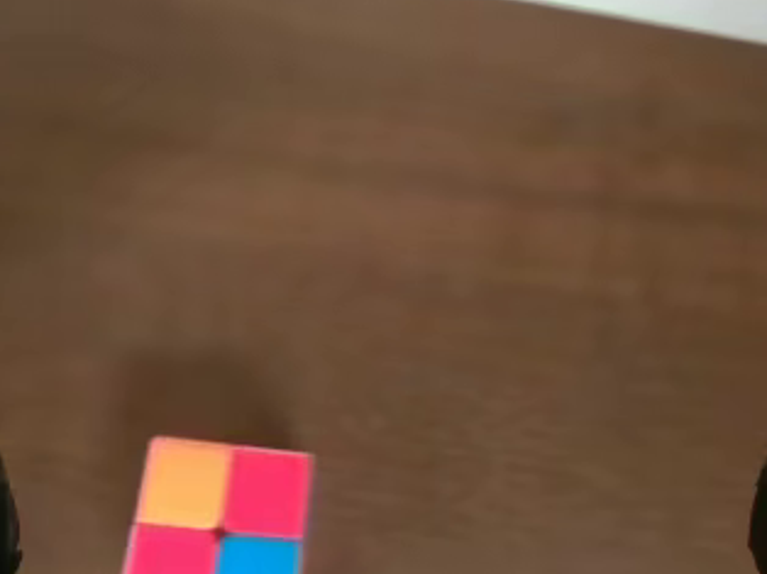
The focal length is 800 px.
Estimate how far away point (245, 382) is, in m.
0.297
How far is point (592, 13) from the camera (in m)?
0.393
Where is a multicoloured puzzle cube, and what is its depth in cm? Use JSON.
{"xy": [213, 560], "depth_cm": 22.5}
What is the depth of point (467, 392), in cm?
30.6
